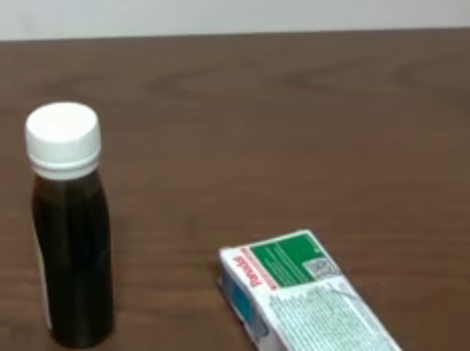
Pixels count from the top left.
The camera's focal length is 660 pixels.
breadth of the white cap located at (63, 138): 2.8 centimetres.
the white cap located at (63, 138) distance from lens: 25.5 centimetres.
